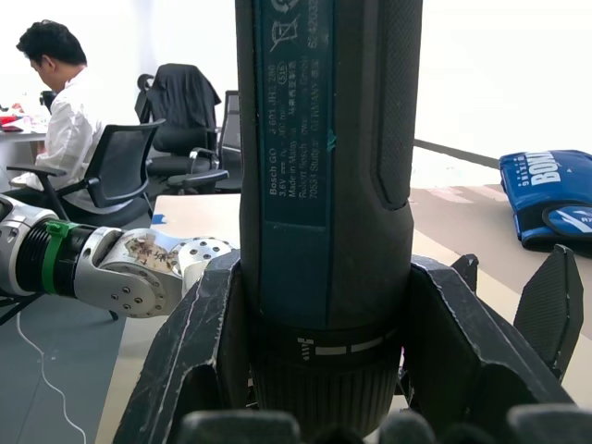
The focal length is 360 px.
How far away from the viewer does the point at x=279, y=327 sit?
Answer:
7.4 cm
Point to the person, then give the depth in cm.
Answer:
x=69, y=125, 135.2 cm
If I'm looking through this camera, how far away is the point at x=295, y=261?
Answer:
6.9 cm
